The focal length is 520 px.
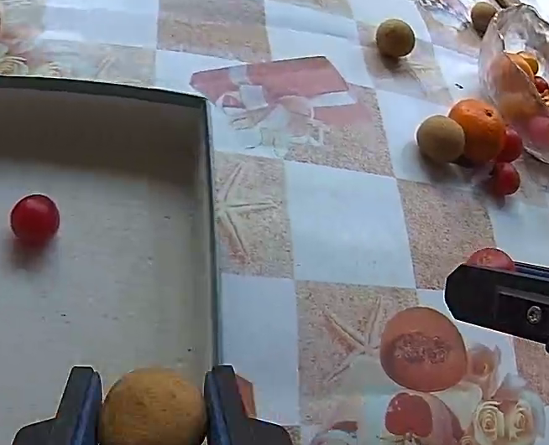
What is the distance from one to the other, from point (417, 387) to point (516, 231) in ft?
0.428

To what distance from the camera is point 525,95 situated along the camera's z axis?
11.69 inches

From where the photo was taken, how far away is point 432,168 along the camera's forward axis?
0.295 m

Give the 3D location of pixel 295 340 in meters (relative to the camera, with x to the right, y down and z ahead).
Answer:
(0.010, 0.050, 0.217)

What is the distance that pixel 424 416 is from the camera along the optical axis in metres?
0.222

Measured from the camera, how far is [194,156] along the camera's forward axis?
0.226 m

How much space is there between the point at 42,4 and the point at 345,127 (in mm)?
187

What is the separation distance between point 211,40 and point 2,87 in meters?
0.130

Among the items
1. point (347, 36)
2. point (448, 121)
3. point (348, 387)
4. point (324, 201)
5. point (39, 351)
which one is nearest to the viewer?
point (39, 351)

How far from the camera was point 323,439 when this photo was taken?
7.94 inches

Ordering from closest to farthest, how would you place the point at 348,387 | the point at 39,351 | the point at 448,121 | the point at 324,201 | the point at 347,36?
1. the point at 39,351
2. the point at 348,387
3. the point at 324,201
4. the point at 448,121
5. the point at 347,36

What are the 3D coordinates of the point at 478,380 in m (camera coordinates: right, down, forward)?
(0.107, 0.077, 0.241)

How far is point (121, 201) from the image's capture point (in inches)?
8.50

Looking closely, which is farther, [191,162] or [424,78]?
[424,78]

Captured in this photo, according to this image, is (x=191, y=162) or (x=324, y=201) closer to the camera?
(x=191, y=162)

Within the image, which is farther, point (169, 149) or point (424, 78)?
point (424, 78)

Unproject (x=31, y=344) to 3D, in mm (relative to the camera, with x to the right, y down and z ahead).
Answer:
(-90, 46, 174)

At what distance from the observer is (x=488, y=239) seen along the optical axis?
28.6 cm

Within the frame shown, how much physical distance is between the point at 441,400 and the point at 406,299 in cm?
5.2

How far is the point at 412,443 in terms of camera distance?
21.4cm

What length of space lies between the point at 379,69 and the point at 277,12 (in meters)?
0.074

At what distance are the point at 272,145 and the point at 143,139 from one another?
0.223 ft

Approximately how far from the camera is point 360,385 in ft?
0.716
